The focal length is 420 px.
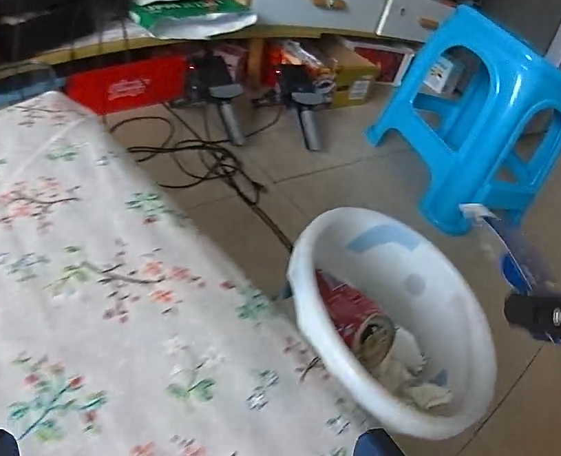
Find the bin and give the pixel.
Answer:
(395, 333)

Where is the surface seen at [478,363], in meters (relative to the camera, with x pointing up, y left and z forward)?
(-0.099, -0.166, 0.305)

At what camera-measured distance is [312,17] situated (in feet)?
3.273

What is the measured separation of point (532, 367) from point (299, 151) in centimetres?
69.6

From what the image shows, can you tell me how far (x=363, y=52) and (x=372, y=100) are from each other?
0.160 metres

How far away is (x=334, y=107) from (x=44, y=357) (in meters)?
1.112

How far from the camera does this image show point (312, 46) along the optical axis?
110.9 centimetres

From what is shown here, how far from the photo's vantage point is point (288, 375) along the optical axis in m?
0.217

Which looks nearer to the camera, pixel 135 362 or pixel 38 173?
pixel 135 362

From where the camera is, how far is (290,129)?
102.0 cm

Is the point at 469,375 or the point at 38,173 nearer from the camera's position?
the point at 38,173

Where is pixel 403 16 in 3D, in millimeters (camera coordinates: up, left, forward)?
(672, -411, 1176)

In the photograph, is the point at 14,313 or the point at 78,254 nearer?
the point at 14,313

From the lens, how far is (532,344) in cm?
79.2

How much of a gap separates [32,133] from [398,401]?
0.330 m

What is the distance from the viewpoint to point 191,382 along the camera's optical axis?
0.652 feet

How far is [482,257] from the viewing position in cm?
91.9

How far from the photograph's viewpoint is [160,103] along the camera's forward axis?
36.16 inches
